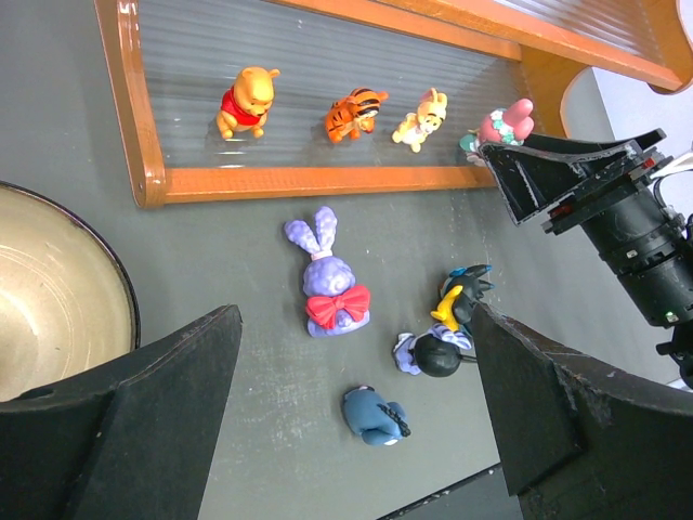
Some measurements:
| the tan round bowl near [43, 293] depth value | 19.7 centimetres |
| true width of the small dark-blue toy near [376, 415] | 3.6 centimetres |
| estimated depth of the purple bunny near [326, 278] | 28.5 centimetres |
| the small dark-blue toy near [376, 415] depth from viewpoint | 27.4 centimetres |
